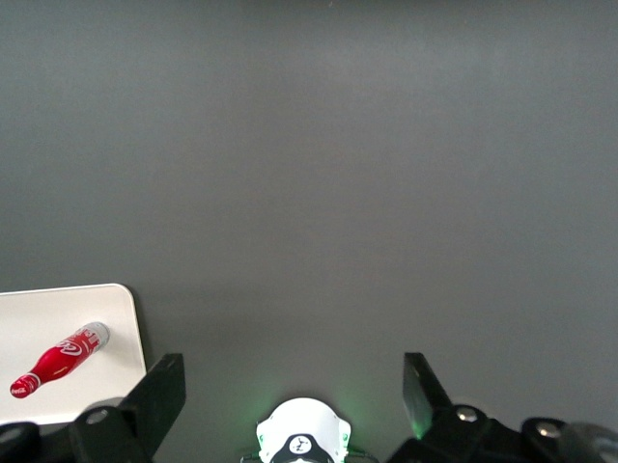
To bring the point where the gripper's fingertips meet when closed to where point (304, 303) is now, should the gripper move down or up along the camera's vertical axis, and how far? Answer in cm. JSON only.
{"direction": "down", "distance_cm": 8.0}

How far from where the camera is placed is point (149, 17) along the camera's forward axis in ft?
1.95

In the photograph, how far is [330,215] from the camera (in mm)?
665

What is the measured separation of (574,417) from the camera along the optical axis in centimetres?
75.7

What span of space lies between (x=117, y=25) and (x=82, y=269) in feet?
1.40

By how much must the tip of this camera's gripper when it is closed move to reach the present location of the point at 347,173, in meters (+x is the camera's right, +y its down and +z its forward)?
(0.069, -0.156, 0.496)

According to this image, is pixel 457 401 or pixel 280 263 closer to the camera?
pixel 280 263

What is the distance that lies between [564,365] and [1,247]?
1.09m

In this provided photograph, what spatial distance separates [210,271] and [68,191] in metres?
0.28

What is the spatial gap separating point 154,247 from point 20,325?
0.30 meters

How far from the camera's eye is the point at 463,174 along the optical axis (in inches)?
25.78

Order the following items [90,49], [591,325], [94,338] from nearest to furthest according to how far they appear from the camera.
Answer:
[90,49] < [94,338] < [591,325]

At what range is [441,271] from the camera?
2.264 ft

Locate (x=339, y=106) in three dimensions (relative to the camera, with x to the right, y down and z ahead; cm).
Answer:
(4.4, -21.3, 62.8)

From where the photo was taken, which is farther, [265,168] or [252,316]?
[252,316]

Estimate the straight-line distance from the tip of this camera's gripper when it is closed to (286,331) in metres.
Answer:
0.57

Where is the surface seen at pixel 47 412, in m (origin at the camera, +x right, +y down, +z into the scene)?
(-0.525, 0.357, 0.728)

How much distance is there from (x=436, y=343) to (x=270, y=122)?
1.695ft

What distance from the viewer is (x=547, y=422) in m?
0.09

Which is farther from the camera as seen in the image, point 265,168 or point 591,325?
point 591,325

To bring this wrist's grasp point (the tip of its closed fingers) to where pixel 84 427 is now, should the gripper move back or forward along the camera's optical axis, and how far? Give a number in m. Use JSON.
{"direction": "back", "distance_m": 0.062}

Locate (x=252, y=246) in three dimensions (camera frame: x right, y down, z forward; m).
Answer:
(-0.110, 0.026, 0.673)

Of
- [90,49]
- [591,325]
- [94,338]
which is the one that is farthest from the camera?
[591,325]

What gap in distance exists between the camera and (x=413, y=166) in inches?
25.61

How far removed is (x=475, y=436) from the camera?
85 millimetres

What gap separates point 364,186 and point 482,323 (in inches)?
13.88

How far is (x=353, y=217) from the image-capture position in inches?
26.25
